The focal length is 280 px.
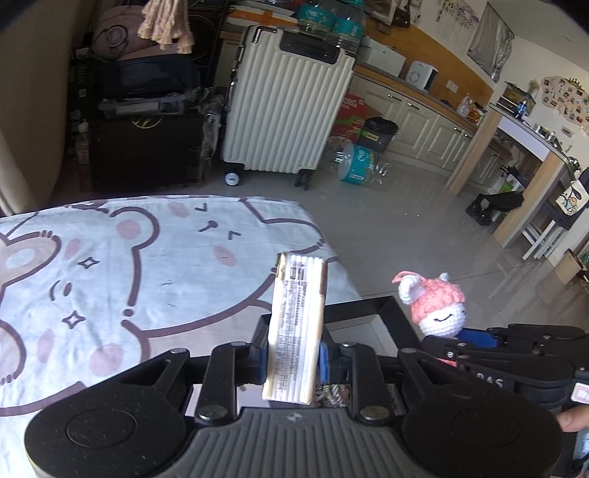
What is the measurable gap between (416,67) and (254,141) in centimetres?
158.1

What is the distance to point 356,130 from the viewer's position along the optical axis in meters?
1.18

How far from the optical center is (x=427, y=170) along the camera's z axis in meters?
1.81

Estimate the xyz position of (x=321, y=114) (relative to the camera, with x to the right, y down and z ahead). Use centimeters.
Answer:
(9.3, -51.0, 80.0)

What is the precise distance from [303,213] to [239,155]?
0.42 m

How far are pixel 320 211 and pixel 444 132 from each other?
4.688ft

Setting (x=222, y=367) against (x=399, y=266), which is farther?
(x=399, y=266)

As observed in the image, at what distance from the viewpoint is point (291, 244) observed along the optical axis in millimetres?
496

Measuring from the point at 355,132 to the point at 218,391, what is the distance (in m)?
1.36

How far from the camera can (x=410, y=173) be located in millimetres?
1591

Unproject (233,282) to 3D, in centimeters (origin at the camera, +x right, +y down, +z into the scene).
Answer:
(-8.8, 1.9, 39.8)

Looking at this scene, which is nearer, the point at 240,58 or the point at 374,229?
the point at 240,58

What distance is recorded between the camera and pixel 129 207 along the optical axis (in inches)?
16.92

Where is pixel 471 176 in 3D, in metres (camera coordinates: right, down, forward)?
(1.581, -0.825, 1.971)

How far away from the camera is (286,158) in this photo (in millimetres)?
899

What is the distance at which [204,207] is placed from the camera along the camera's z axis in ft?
1.59

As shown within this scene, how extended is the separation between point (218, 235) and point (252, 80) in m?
0.53

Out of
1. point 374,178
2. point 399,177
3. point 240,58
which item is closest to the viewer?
point 240,58

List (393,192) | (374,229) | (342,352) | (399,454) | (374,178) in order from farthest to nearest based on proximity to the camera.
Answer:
(393,192), (374,178), (374,229), (342,352), (399,454)

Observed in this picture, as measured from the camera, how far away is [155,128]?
613 mm

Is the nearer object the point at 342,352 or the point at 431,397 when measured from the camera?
the point at 431,397

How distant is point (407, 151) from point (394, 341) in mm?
1679

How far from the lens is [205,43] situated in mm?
847
